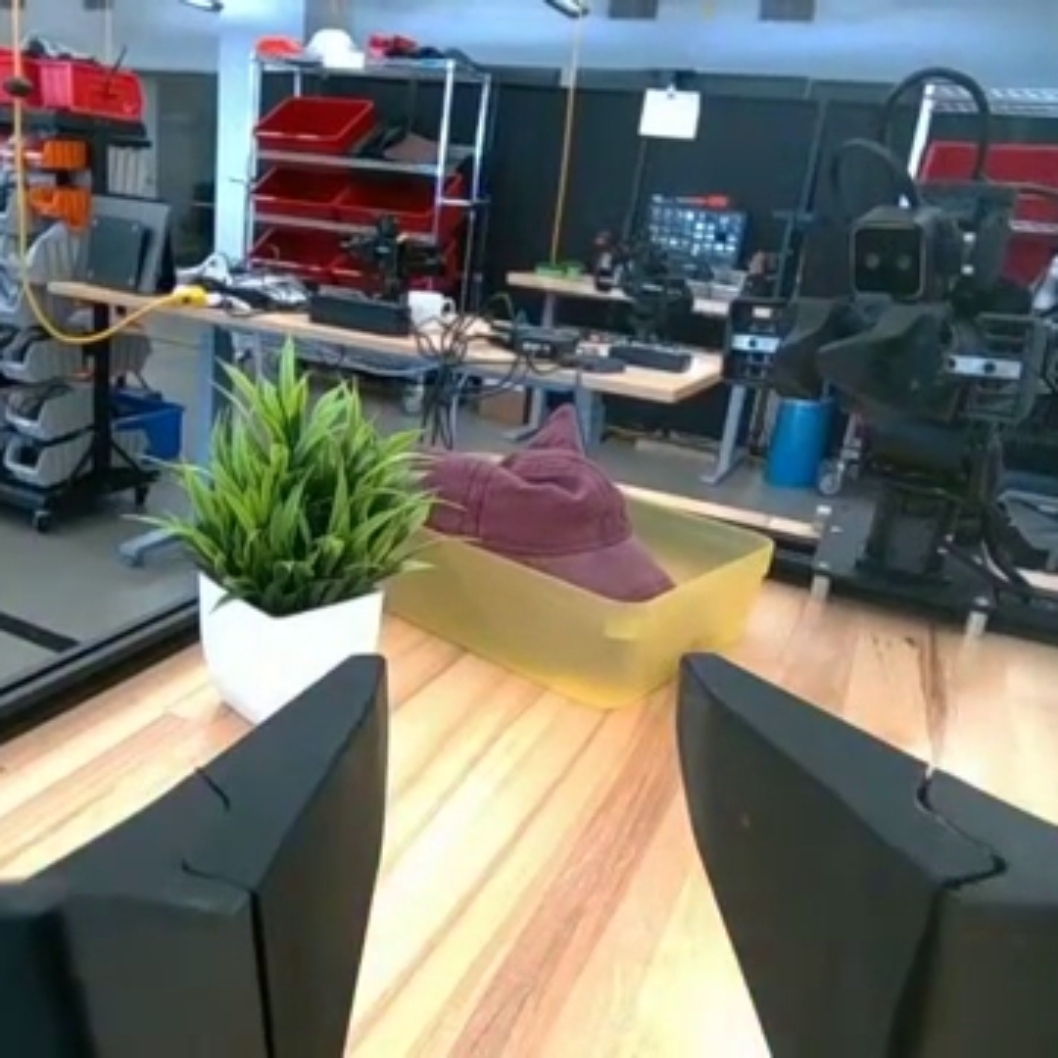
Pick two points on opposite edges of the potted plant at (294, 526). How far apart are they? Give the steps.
Actual size ≈ 16.2 cm
Edges: (217, 687), (358, 396)
Apparent size = √((358 - 217)² + (687 - 396)²) = 323 px
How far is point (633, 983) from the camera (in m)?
0.332
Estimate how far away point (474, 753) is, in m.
0.463
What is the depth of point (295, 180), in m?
4.441
